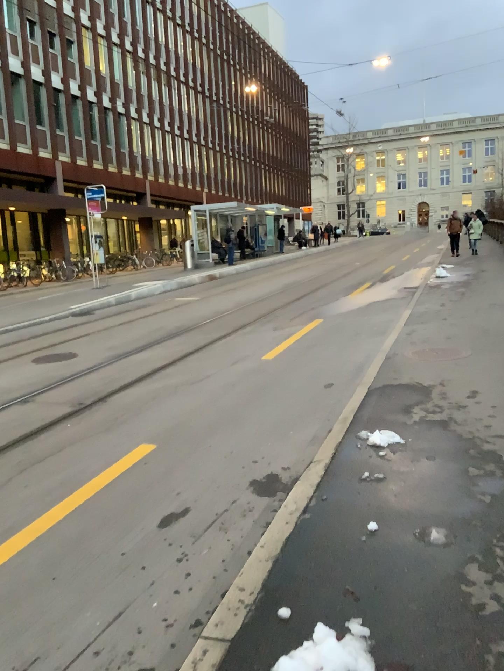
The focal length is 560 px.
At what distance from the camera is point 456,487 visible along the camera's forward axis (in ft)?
10.2

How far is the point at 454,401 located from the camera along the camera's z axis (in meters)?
4.64

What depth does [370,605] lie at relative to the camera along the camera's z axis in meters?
2.24

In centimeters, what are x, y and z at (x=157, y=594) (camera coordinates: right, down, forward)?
(-43, 124, 259)

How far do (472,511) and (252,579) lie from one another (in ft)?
3.90

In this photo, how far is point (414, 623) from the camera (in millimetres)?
2119

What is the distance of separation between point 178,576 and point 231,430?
6.65 feet

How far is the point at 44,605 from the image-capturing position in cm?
259

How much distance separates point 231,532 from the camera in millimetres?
3068

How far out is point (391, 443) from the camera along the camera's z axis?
3.86 meters

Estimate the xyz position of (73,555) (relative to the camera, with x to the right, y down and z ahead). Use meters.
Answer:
(-0.95, 1.22, 2.99)

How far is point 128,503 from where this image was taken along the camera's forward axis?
11.6 feet

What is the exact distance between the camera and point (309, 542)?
275cm

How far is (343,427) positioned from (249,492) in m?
1.07

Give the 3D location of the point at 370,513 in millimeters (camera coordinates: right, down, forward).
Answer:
(629, 980, 2951)

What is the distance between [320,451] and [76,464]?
1.83 meters
